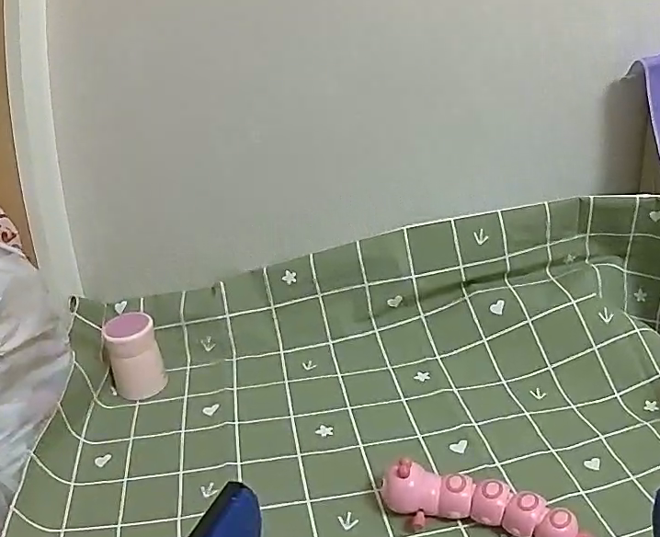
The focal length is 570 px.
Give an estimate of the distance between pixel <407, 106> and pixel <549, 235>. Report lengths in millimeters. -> 191 mm
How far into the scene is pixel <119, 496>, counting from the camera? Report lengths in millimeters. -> 394 mm
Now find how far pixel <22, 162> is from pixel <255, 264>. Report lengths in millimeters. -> 259 mm
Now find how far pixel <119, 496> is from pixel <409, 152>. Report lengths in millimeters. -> 405 mm
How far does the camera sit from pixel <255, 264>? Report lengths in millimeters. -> 579 mm
